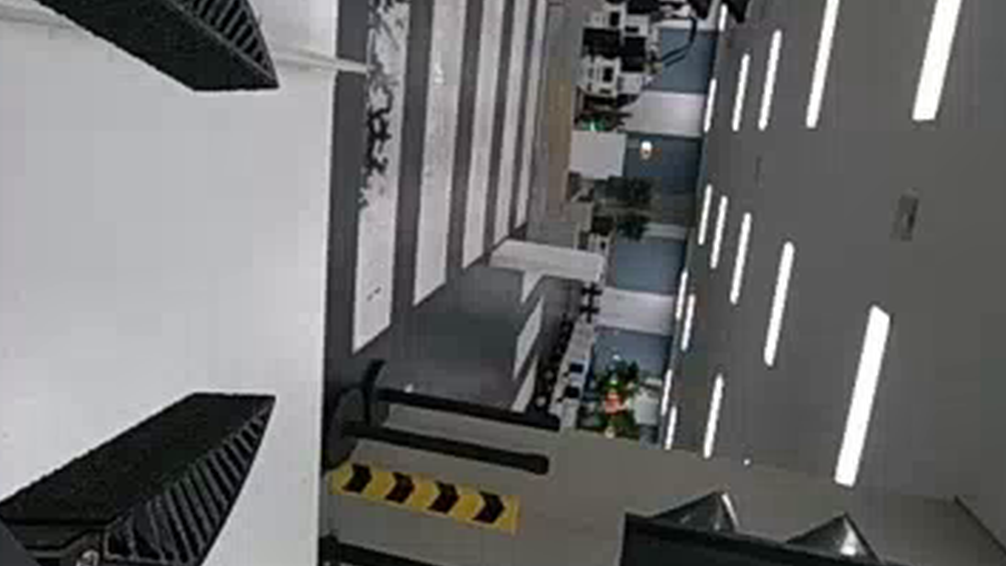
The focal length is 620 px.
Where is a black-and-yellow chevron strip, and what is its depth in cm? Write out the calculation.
Position in the image: (410, 493)
Opposite edges: (334, 475), (519, 517)
Apparent size = √((519 − 334)² + (517 − 475)²) = 190 px
True size ≈ 78.2 cm
Depth = focal length × true size / apparent size = 620 × 78.2 / 190 = 255.2 cm
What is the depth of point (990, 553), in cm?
239.1
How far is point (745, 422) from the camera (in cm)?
685.8
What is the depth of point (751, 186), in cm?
829.8
